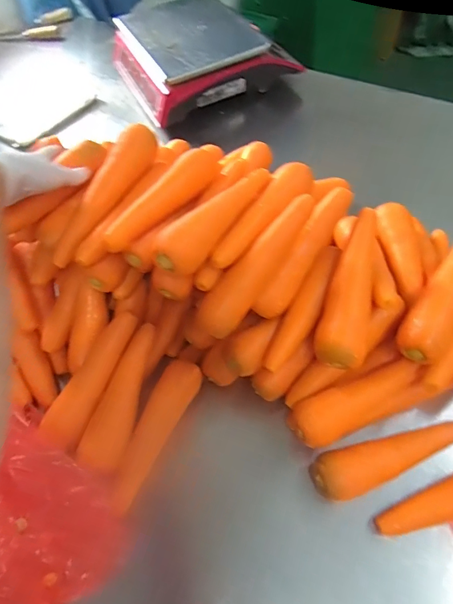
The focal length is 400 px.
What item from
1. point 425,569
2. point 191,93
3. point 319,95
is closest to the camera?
point 425,569

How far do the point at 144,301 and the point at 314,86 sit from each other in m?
0.601

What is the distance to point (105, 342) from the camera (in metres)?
0.476

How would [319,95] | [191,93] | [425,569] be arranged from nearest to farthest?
[425,569] < [191,93] < [319,95]

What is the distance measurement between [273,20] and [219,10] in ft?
2.493

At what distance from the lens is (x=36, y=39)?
1.004 m

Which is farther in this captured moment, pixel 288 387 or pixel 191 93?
pixel 191 93

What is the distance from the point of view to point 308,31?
165.9cm

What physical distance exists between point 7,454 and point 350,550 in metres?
0.375

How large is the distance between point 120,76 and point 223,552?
90.3 cm

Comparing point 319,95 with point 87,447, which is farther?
point 319,95

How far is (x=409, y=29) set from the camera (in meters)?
1.936

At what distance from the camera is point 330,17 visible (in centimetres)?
162.2

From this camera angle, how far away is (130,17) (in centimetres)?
81.3

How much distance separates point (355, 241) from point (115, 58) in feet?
2.444

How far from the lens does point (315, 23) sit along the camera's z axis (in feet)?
5.377

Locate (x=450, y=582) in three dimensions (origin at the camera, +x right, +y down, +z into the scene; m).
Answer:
(0.219, 0.273, 0.390)

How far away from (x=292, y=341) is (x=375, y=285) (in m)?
0.107

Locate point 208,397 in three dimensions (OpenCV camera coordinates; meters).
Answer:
(-0.023, 0.122, 0.514)

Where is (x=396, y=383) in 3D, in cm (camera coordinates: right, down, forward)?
(18.5, 8.8, 43.4)

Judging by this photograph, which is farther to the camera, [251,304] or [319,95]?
[319,95]

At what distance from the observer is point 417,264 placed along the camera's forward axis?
0.492m

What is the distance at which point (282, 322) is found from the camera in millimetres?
451
